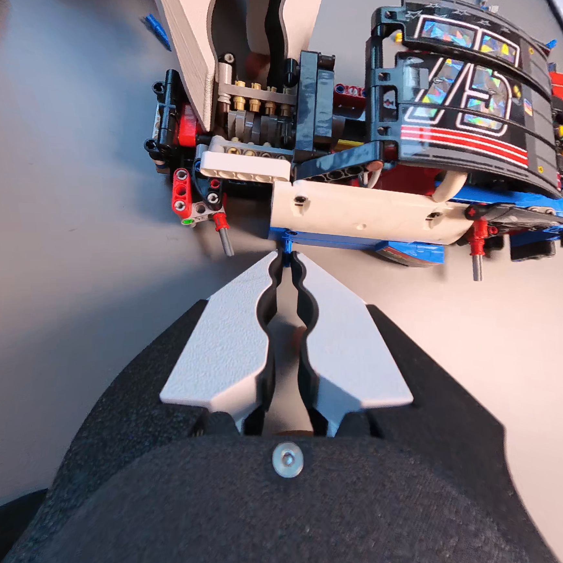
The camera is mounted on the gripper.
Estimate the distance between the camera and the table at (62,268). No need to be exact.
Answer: 14 cm
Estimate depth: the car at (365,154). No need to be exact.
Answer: 10 cm
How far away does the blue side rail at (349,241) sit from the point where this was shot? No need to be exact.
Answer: 14 cm
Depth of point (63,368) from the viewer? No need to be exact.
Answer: 14 cm
